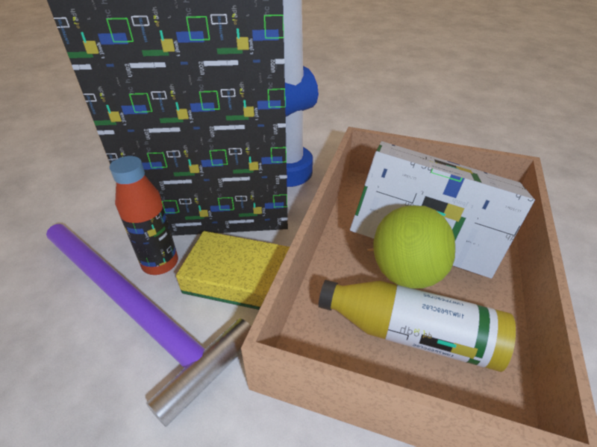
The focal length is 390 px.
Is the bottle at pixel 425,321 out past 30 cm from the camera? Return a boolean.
true
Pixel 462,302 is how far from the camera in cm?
~37.4 cm
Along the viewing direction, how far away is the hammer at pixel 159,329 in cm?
~38.4 cm
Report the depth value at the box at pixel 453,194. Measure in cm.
~41.2 cm
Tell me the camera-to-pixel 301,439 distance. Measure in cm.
~33.4 cm
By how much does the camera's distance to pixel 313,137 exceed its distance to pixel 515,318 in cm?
~28.2 cm
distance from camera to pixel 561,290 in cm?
~35.8 cm
